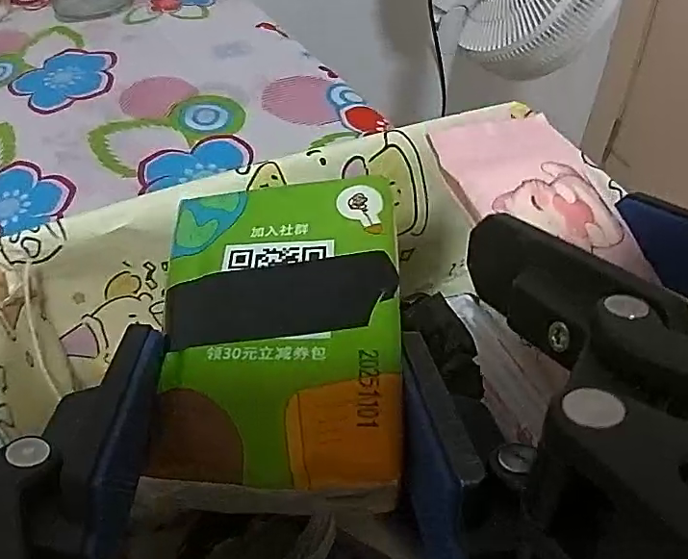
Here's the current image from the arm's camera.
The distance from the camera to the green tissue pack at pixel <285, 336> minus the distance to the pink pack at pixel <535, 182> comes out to -0.022 metres.
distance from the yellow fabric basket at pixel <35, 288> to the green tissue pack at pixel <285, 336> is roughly 0.087 metres
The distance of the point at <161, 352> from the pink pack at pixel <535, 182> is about 0.091 metres.
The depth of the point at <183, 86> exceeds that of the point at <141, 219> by 0.221 metres.
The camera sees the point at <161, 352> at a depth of 0.113 metres.
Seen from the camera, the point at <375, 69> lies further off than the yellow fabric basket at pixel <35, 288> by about 0.712 metres.
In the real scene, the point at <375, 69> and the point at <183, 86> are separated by 0.544 metres, point to point.
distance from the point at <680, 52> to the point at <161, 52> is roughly 0.998 metres
